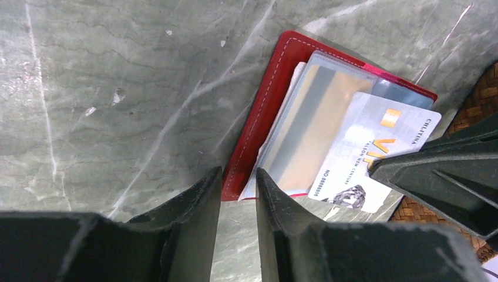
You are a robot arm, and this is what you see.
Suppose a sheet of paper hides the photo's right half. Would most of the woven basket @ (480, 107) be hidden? yes
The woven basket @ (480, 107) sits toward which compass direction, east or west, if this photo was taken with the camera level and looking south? west
